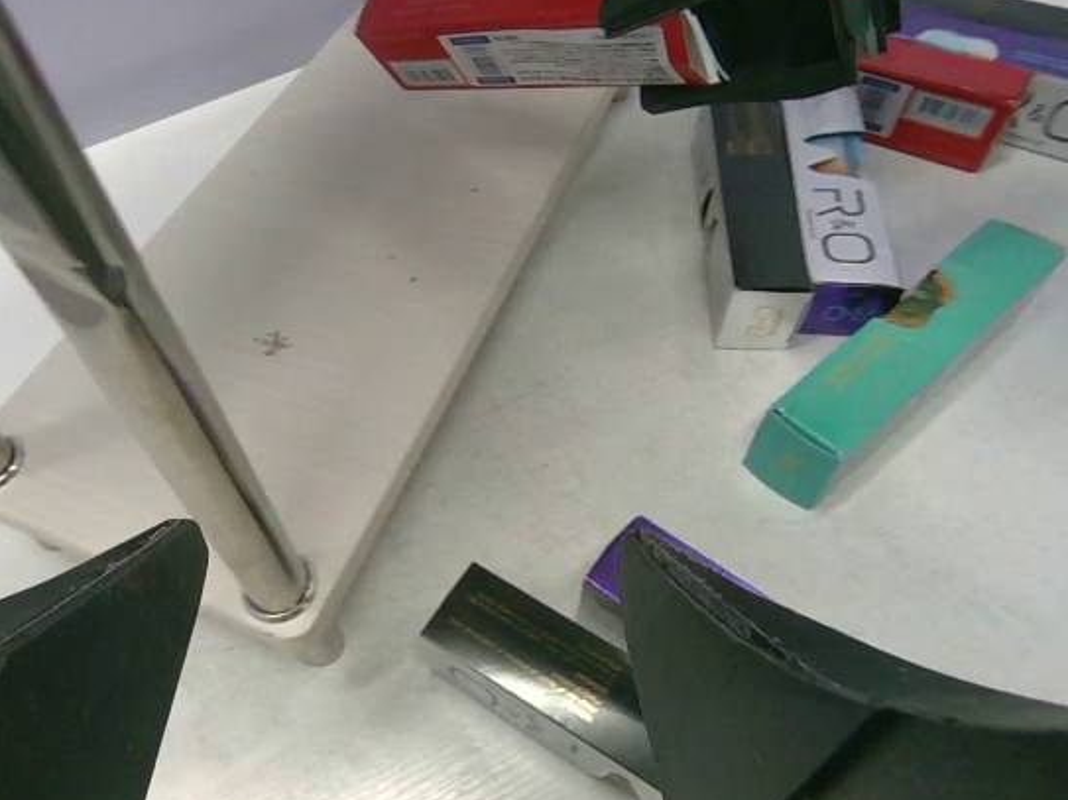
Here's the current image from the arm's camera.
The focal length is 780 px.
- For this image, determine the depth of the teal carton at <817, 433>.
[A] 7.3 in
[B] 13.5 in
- B
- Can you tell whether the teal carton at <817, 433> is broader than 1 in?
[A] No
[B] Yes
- B
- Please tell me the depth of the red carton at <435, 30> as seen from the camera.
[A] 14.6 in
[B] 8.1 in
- A
